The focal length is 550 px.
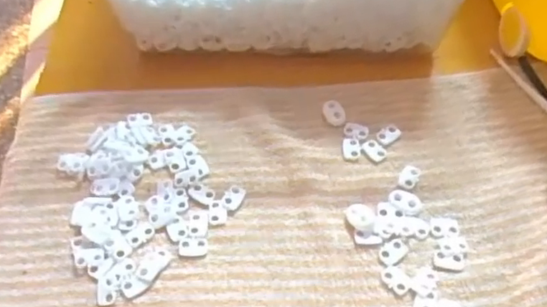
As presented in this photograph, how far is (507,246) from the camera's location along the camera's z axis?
1.169 ft

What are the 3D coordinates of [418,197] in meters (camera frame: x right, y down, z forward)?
(0.100, 0.030, 0.377)

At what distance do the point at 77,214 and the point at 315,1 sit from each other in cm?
22.4

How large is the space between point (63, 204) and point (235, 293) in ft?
0.460

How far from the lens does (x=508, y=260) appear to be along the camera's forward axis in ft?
1.148

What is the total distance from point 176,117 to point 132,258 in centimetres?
11.8

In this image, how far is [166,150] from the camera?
401 millimetres

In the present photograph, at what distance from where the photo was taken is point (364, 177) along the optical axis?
1.271ft

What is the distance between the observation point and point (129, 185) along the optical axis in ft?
1.258

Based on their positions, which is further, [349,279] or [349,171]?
[349,171]

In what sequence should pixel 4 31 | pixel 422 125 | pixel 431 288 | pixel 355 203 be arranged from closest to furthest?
pixel 431 288 → pixel 355 203 → pixel 422 125 → pixel 4 31

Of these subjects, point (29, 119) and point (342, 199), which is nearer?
point (342, 199)

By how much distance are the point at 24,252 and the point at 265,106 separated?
19.9 centimetres

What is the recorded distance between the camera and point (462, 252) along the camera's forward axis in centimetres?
35.4

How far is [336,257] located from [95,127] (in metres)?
0.205

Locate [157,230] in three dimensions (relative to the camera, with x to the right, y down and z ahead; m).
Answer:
(-0.078, 0.052, 0.366)

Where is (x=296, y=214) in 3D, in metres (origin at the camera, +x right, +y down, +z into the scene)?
(0.016, 0.041, 0.371)

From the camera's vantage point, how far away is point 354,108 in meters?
0.419

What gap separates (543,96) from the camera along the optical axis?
426mm

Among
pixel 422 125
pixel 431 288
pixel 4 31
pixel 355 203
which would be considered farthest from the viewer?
pixel 4 31

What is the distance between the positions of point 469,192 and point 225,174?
0.171 metres

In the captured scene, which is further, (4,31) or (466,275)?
(4,31)

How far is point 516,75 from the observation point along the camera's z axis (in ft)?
1.442
